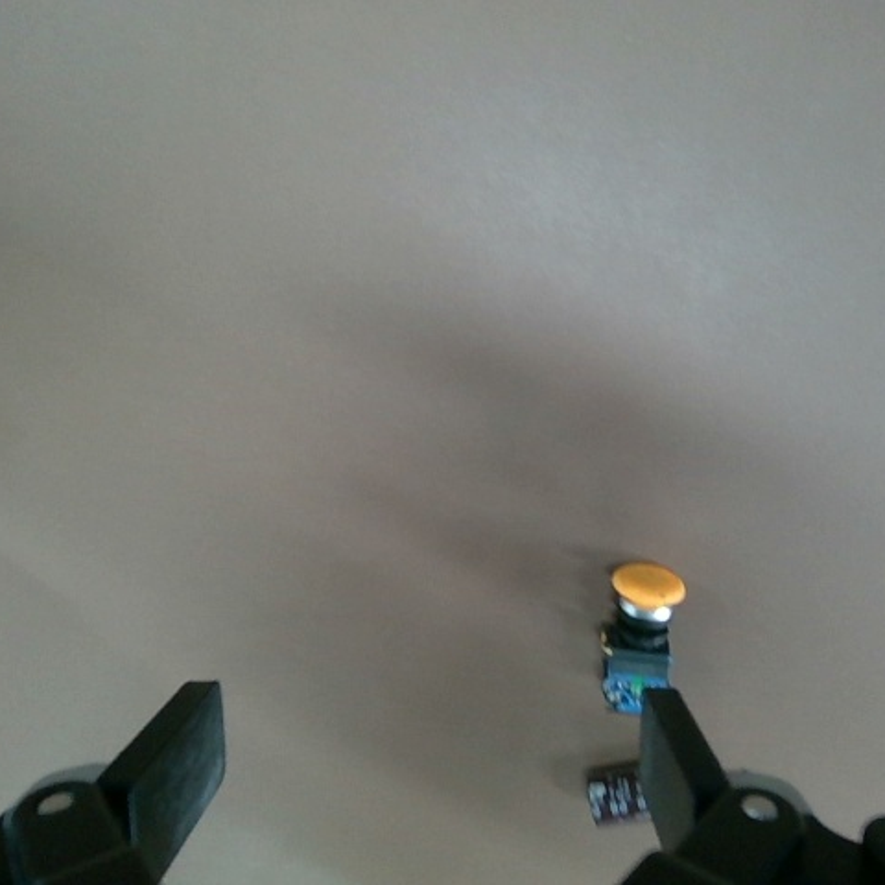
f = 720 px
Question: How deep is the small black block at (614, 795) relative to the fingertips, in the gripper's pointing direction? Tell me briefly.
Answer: 24 cm ahead.

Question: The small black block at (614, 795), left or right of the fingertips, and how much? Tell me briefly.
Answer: Approximately 9 cm to the right.

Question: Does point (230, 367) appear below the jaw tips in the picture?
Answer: No.

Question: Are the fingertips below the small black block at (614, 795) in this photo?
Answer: No.

